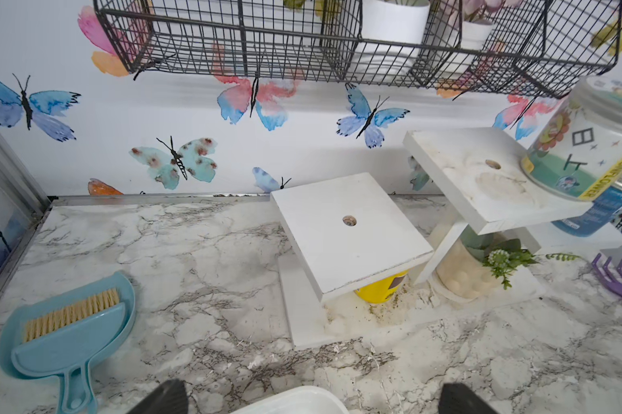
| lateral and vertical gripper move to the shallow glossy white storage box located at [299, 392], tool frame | 1.4 centimetres left, then 18.5 centimetres down |
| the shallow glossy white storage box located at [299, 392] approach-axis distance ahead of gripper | 13.4 centimetres |
